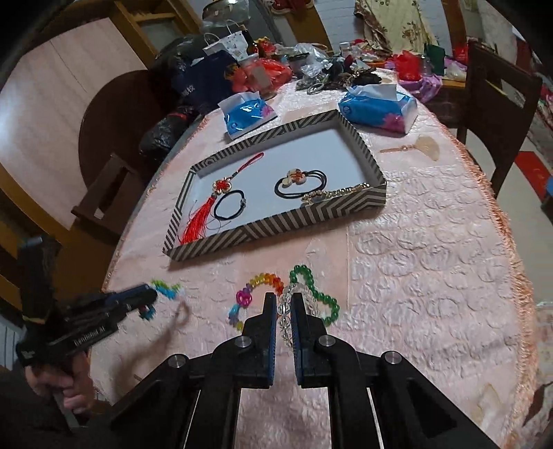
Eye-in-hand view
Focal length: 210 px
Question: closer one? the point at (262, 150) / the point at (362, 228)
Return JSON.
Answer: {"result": "point at (362, 228)"}

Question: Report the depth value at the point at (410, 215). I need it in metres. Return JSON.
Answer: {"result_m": 0.216}

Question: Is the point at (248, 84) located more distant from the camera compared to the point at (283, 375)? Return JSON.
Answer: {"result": true}

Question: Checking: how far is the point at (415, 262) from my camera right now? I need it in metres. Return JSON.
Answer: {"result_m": 0.188}

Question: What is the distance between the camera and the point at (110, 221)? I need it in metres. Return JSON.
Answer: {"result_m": 0.721}

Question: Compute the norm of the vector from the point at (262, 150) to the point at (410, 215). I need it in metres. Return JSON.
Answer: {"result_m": 0.306}

